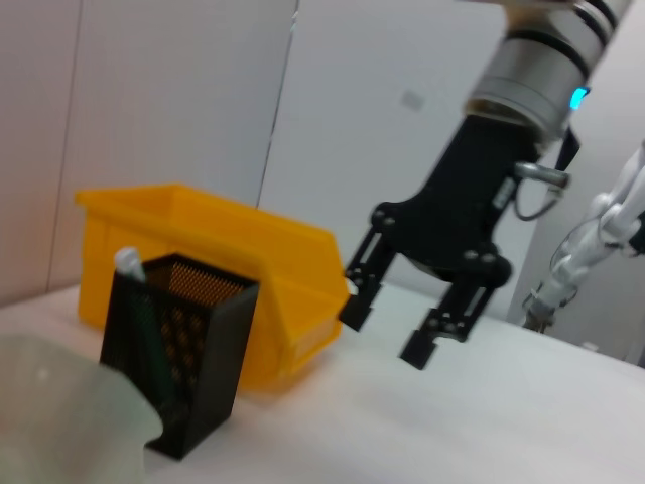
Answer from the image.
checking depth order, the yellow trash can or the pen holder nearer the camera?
The pen holder.
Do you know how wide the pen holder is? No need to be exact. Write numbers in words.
Ninety-six millimetres.
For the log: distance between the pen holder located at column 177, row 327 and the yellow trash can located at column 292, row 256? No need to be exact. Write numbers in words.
Two hundred twenty-six millimetres.
